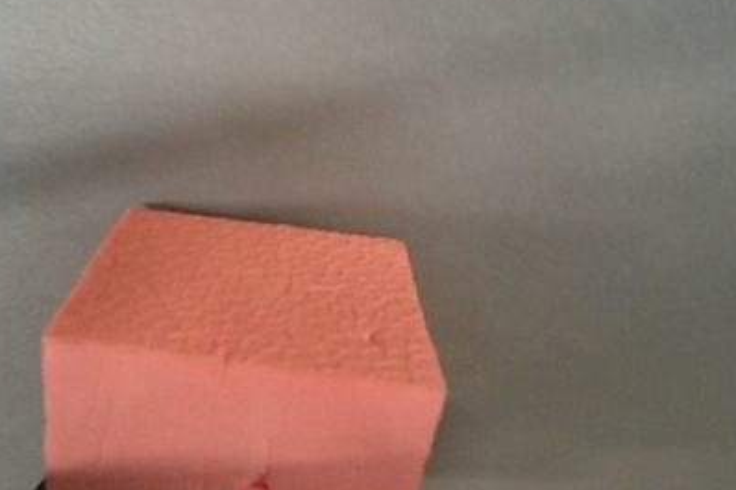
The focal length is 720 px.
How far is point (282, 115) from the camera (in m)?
0.15
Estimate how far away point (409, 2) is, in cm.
13.8
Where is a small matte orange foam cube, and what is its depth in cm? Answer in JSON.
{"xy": [246, 389], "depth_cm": 10.5}
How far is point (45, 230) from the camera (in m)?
0.16
